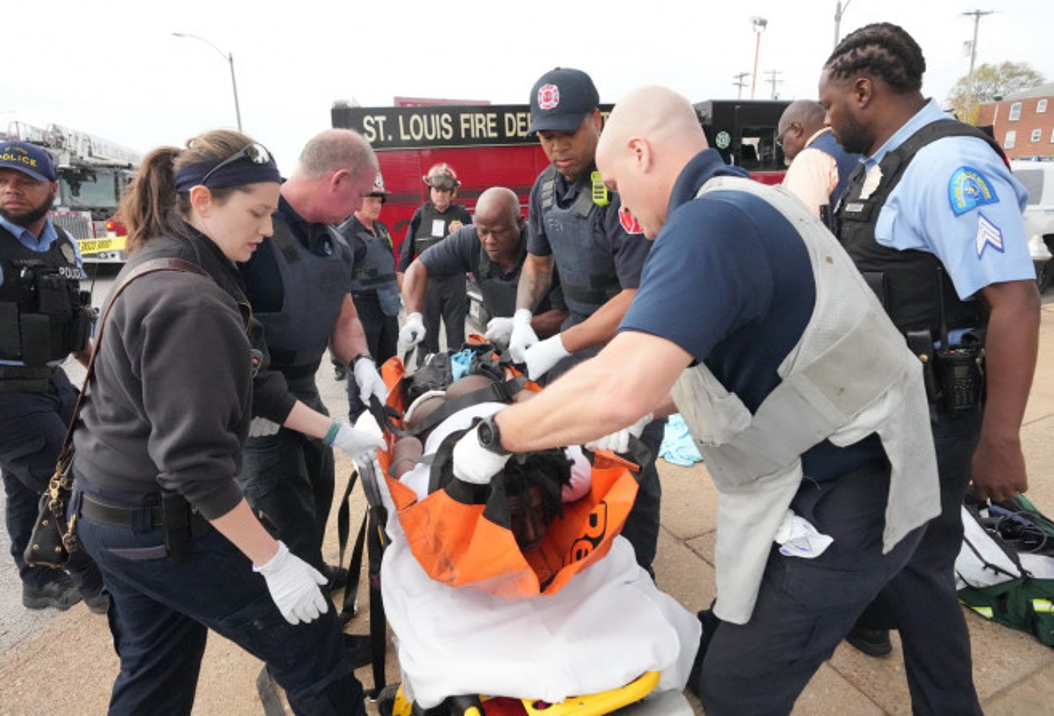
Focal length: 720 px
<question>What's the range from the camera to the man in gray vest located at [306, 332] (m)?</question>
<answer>2.21</answer>
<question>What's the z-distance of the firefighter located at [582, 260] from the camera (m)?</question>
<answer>2.59</answer>
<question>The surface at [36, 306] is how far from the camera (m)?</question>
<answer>2.59</answer>
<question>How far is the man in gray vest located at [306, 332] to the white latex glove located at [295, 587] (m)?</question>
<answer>0.86</answer>
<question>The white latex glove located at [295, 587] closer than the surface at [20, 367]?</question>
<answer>yep</answer>
